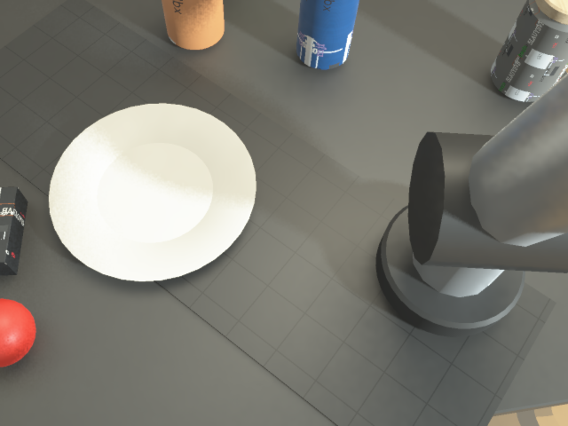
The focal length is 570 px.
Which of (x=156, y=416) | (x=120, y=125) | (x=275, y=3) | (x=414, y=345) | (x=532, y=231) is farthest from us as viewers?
(x=275, y=3)

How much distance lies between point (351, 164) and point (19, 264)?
359 millimetres

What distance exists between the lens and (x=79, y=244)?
1.831ft

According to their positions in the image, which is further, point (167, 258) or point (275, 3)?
point (275, 3)

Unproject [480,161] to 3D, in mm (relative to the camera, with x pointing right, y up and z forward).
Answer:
(130, 34, 384)

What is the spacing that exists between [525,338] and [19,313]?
464 millimetres

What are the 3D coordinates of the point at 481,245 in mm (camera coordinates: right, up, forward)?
(140, -23, 412)

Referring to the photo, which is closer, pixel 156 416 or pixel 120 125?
pixel 156 416

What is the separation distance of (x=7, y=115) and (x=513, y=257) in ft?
1.794

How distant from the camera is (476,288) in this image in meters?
0.514

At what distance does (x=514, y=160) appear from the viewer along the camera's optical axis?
330 mm

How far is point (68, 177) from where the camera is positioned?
1.947 feet

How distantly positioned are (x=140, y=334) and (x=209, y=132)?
22.8 cm

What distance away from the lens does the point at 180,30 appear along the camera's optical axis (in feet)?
2.202

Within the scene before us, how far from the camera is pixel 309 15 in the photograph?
62.8 cm

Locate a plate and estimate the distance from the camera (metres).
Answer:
(152, 192), 0.600 metres

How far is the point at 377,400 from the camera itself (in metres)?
0.516

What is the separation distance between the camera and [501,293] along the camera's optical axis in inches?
20.97
